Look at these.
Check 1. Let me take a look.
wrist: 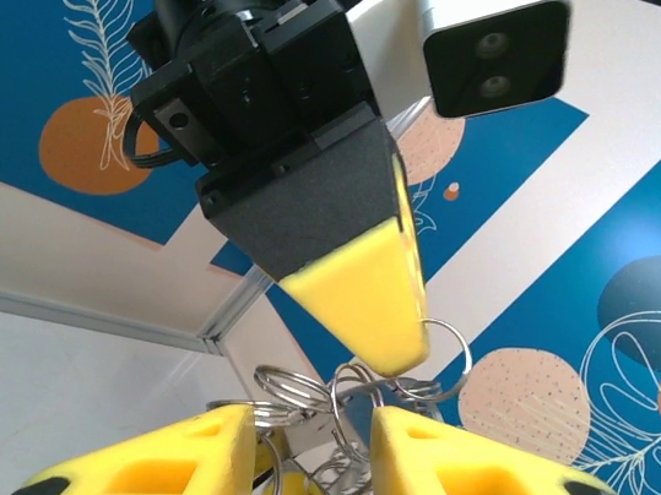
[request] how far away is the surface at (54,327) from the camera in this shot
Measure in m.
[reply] around 0.668 m
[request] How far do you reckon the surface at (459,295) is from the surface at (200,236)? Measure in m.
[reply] around 0.461 m
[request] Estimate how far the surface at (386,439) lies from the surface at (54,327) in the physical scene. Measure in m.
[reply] around 0.721 m
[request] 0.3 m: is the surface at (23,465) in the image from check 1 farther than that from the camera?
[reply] yes
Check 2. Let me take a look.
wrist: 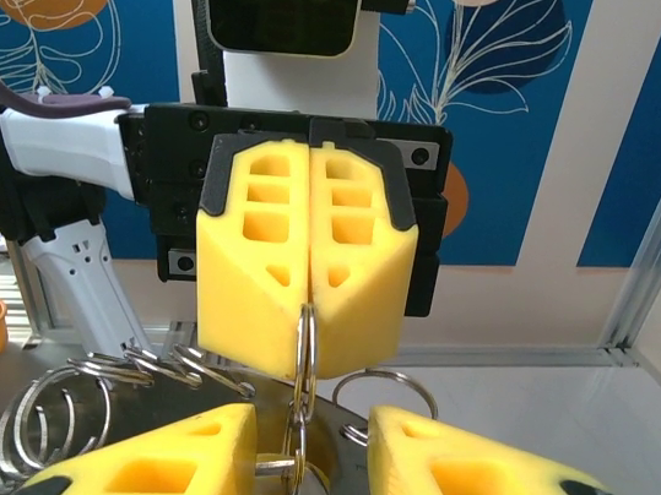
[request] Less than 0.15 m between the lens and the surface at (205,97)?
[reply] no
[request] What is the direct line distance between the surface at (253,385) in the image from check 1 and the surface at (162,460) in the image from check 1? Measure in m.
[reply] around 0.926 m
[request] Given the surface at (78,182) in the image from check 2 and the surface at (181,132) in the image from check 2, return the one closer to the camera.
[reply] the surface at (181,132) in the image from check 2
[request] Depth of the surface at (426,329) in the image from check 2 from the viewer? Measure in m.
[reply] around 0.879 m
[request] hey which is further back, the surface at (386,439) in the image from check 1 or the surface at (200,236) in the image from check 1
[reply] the surface at (200,236) in the image from check 1
